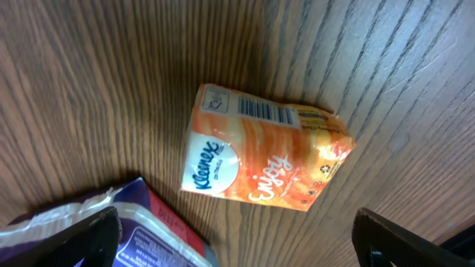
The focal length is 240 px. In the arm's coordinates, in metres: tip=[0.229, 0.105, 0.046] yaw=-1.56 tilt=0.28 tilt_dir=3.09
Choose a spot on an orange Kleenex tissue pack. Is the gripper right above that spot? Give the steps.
Orange Kleenex tissue pack: at (269, 148)
Going straight down, the gripper lands at: (236, 175)
Error right in the image ≈ 0.014 m
Error up in the image ≈ 0.015 m
Image right, in the arm's axes = (cos(yaw), sin(yaw)) = (cos(-1.56), sin(-1.56)) = (0.011, -1.000)
Image up, in the arm's axes = (-sin(yaw), cos(yaw)) = (1.000, 0.011)
Move = error right × image right + error up × image up = 0.014 × (0.011, -1.000) + 0.015 × (1.000, 0.011) = (0.015, -0.014) m
Target = tip + move = (0.229, 0.105) + (0.015, -0.014) = (0.244, 0.091) m
Length of the move = √(0.015² + (-0.014)²) = 0.021 m
Lined up (within 0.02 m)? 0.021 ≥ 0.02, so no
